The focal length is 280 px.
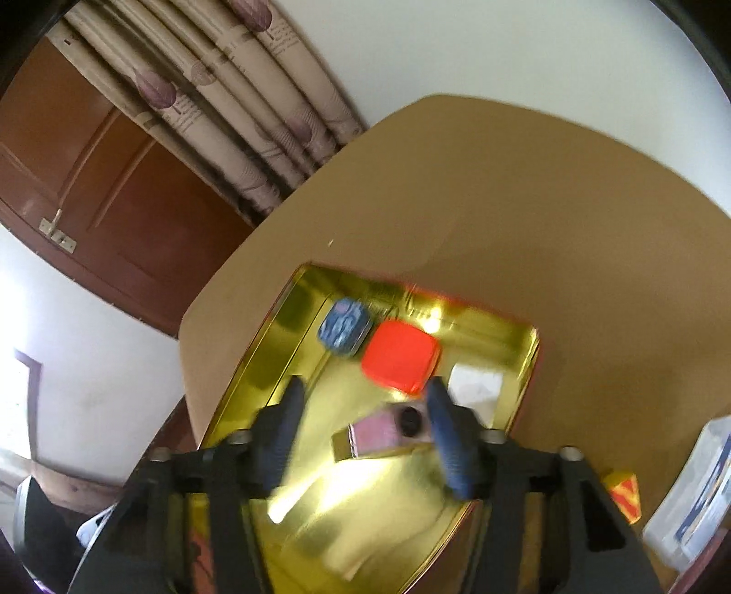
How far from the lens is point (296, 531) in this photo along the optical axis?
0.598 ft

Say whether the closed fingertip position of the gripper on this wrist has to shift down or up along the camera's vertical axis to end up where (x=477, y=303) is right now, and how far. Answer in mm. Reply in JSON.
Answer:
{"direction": "up", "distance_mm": 45}

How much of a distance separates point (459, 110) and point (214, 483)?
18.70 inches

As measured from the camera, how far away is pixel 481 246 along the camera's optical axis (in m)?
0.22

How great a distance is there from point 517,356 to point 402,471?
0.11 m

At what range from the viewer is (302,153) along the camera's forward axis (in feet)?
2.21

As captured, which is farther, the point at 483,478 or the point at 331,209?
the point at 331,209

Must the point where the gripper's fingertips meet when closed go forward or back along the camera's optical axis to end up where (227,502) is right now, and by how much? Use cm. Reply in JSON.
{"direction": "back", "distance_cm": 7.5}

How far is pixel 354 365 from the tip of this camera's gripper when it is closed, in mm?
96

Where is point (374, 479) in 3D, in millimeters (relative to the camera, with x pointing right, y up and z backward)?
(8, -119, -180)

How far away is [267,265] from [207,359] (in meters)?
0.15

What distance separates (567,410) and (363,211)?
278mm

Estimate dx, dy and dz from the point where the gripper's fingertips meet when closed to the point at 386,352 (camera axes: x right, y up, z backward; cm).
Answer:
(1.5, 1.1, -6.2)

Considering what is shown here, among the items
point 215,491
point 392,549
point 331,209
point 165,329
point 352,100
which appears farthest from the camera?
point 165,329

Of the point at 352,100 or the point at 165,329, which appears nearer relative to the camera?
the point at 352,100

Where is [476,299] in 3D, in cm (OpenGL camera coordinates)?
(8.6, 1.2, -20.5)

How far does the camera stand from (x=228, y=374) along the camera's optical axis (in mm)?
304

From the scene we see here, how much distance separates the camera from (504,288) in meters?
0.20

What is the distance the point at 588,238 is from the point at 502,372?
5.57 inches

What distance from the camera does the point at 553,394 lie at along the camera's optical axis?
0.15 meters

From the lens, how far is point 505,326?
0.15 meters

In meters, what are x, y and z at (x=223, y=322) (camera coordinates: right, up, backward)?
(-0.189, -0.011, -0.349)

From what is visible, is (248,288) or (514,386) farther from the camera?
(248,288)

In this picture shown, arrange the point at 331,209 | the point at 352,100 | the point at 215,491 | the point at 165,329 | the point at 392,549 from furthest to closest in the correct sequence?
the point at 165,329, the point at 352,100, the point at 331,209, the point at 392,549, the point at 215,491

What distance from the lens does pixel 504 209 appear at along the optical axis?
0.737 feet

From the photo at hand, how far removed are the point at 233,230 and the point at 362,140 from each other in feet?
1.86

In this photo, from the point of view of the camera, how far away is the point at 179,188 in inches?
24.20
